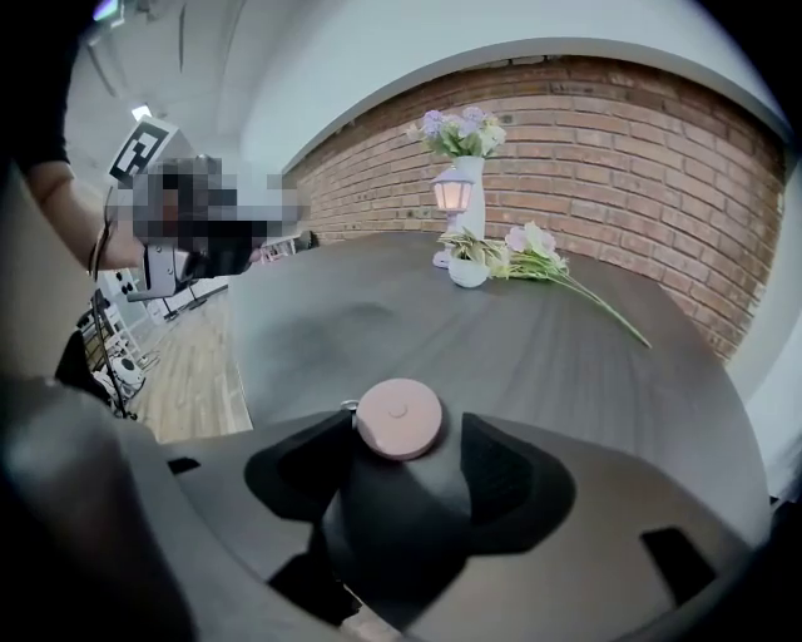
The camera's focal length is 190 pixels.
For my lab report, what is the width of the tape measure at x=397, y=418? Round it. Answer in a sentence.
Edge to edge, the tape measure at x=397, y=418 spans 4 centimeters.
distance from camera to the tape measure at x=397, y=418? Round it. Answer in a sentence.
Relative to the camera, the tape measure at x=397, y=418 sits at a depth of 9 centimeters.
